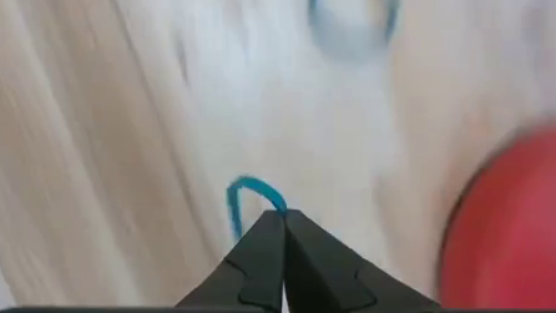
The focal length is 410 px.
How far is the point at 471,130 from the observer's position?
0.631ft

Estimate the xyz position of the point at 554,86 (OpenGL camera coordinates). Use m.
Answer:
(0.129, 0.033, -0.201)

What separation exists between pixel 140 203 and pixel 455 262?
0.142 meters

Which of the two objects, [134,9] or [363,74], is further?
[363,74]

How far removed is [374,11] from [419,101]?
0.043 m

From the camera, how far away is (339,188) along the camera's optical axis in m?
0.178

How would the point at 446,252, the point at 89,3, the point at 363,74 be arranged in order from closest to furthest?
the point at 89,3
the point at 363,74
the point at 446,252

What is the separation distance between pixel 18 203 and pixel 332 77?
0.435 ft

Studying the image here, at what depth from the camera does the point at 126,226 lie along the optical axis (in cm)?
15.6

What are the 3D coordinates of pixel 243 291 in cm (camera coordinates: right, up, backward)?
(-0.5, -2.1, -6.3)

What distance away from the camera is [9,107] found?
0.139 meters

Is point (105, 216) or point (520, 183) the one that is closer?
point (105, 216)

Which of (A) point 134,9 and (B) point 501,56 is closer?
(A) point 134,9

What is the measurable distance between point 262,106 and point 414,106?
0.068m

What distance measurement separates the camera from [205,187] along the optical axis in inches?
6.39

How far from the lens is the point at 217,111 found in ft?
0.524

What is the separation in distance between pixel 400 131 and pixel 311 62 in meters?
0.051

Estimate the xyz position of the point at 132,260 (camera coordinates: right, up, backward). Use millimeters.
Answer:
(-58, -42, -158)

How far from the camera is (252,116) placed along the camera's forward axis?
0.537 ft

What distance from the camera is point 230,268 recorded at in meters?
0.071

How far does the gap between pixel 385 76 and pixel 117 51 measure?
11.0 centimetres

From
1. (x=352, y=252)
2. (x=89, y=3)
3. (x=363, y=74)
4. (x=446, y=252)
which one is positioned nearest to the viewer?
(x=352, y=252)

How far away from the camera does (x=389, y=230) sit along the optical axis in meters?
0.188
